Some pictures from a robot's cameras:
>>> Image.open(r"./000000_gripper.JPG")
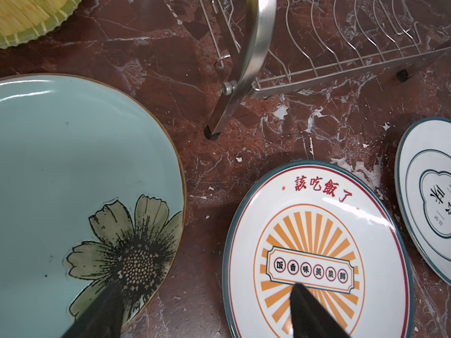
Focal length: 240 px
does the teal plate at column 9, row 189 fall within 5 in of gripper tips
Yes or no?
No.
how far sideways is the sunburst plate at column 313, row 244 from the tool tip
Right by 4.2 in.
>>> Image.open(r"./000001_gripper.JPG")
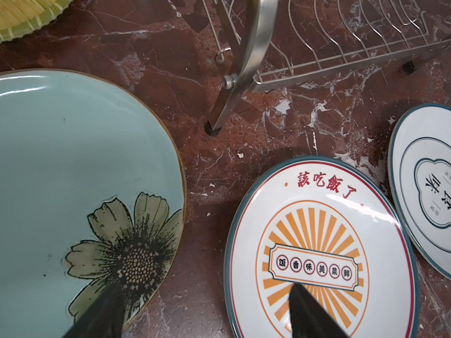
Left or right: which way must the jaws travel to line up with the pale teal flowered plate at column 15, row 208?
Left.
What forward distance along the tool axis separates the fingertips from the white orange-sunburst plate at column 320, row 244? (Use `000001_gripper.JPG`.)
4.6 in.
